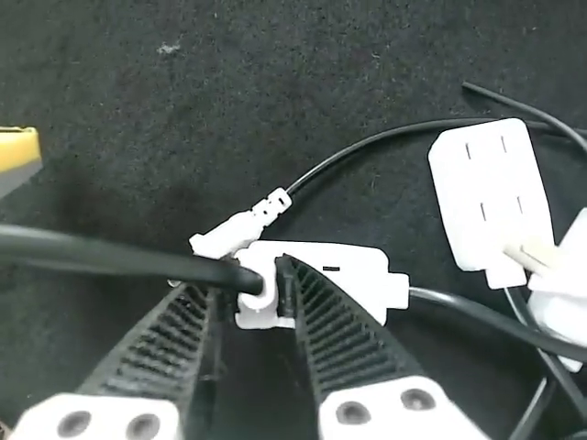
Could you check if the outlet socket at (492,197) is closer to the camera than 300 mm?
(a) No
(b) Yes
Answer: (b)
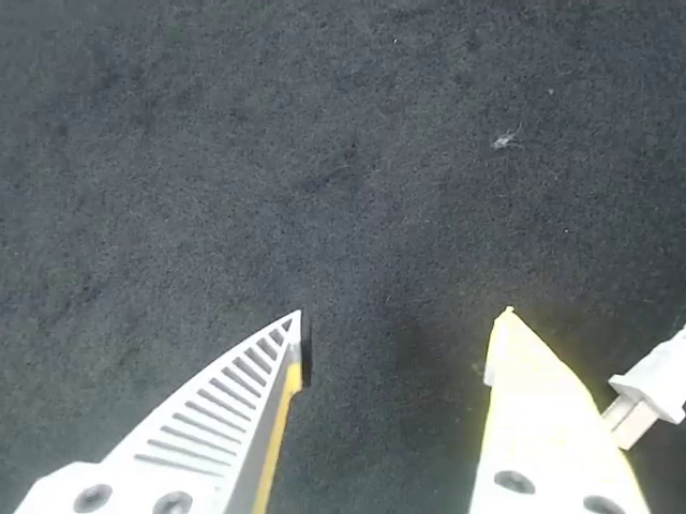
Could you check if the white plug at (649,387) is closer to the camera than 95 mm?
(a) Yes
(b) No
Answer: (b)
